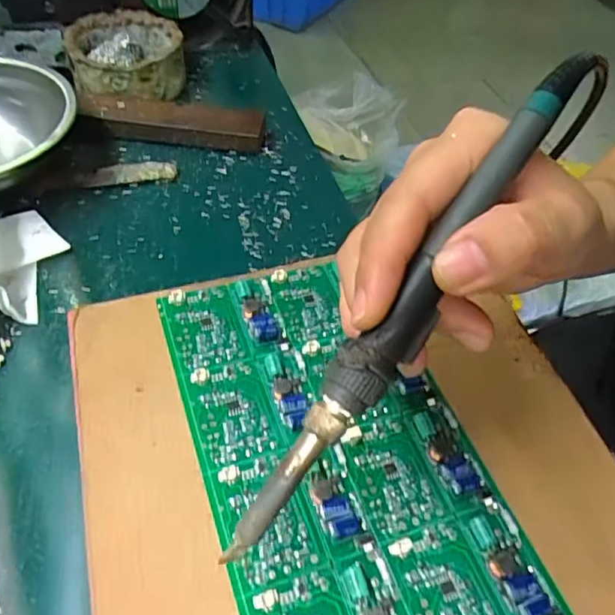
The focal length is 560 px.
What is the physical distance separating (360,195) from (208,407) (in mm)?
567

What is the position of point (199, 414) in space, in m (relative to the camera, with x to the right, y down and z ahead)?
(-0.044, 0.043, 0.228)

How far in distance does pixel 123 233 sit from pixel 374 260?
0.704 feet

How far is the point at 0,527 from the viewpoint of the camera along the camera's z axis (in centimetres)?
22.2

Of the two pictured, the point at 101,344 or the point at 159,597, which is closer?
the point at 159,597

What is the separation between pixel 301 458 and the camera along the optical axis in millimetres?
169

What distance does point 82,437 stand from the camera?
0.764 ft

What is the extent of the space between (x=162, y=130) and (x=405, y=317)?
11.28 inches

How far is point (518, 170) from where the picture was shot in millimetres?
181

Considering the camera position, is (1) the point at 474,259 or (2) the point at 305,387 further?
(2) the point at 305,387

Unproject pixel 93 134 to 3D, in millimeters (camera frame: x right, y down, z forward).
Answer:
(-151, -123, 397)

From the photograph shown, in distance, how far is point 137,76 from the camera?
0.409 m

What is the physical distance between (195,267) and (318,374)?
114 mm

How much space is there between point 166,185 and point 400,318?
24.4 centimetres

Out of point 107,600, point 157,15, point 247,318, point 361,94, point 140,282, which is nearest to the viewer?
point 107,600

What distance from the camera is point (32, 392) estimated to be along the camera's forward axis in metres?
0.264

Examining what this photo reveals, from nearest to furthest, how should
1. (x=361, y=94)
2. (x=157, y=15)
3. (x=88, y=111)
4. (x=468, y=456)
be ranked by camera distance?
(x=468, y=456), (x=88, y=111), (x=157, y=15), (x=361, y=94)

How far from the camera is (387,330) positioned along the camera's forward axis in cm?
17.0

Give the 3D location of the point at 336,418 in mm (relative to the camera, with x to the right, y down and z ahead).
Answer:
(9, 33, 169)

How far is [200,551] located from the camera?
208 millimetres

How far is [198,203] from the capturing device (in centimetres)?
35.8

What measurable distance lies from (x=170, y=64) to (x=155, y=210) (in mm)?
143

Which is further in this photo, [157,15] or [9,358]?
[157,15]
